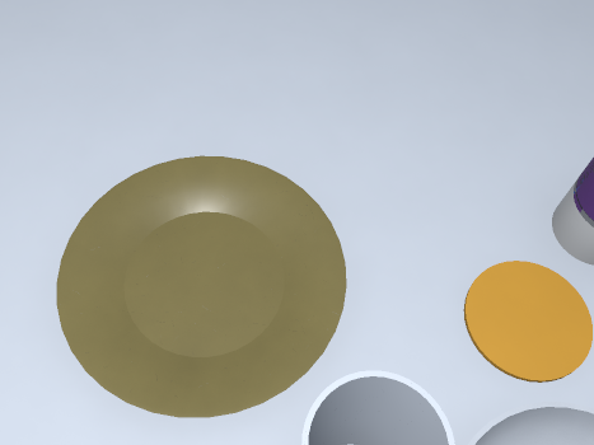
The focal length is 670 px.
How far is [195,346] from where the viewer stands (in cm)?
43.3

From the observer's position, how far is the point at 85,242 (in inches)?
17.94

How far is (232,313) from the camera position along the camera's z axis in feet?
1.462

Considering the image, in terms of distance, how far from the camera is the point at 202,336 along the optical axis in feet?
1.433

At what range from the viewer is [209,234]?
0.475 m

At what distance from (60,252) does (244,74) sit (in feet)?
0.691

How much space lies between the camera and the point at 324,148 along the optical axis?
0.523 metres

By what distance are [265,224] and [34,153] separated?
188 mm

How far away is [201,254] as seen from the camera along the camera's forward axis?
0.466 m

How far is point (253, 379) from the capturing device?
41.5 centimetres

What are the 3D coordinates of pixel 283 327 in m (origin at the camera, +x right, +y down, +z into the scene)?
(-0.009, 0.069, 0.438)

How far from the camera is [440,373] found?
1.432ft

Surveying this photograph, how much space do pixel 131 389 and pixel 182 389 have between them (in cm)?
3.1

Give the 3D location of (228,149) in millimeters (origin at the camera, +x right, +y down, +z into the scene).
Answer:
(-54, -57, 518)

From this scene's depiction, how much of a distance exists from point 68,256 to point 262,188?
0.143m

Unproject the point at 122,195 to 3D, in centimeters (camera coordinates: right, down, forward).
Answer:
(-12.5, -2.0, 47.6)
